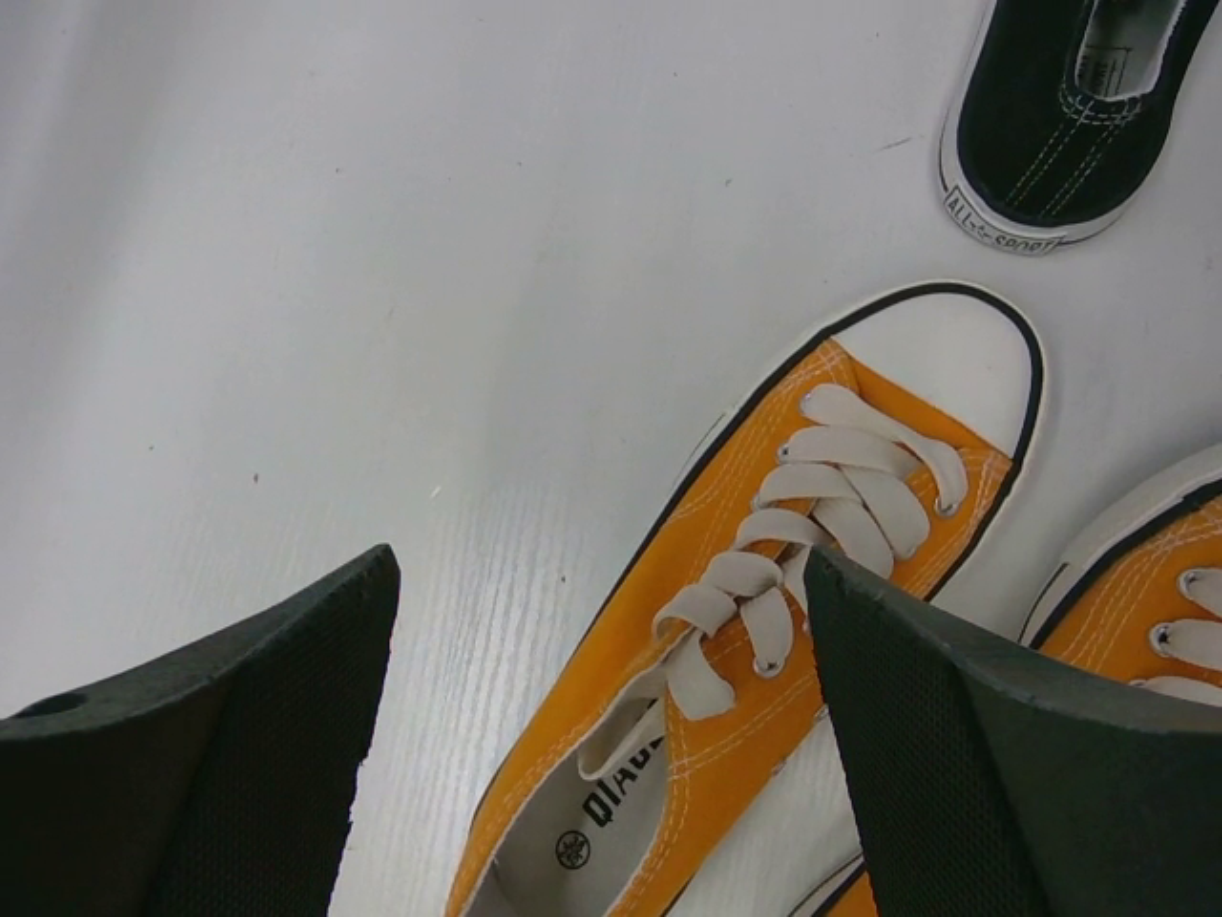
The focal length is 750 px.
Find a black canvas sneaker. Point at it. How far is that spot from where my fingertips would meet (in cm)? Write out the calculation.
Where the fingertips would meet: pixel (598, 565), depth: about 14.9 cm
Black canvas sneaker: pixel (1058, 123), depth: about 19.7 cm
Ahead = object depth - fingertip depth = 19.7 - 14.9 = 4.8 cm
Right of the fingertips: about 12.2 cm
Down from the fingertips: about -11.1 cm
Straight-line distance = sqrt(ahead^2 + right^2 + down^2) = sqrt(4.8^2 + 12.2^2 + (-11.1)^2) = 17.2 cm
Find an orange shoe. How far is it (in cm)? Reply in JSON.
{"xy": [881, 447], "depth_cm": 20.7}
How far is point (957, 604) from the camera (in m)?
0.240
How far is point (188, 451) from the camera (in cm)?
31.2
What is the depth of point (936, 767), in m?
0.090
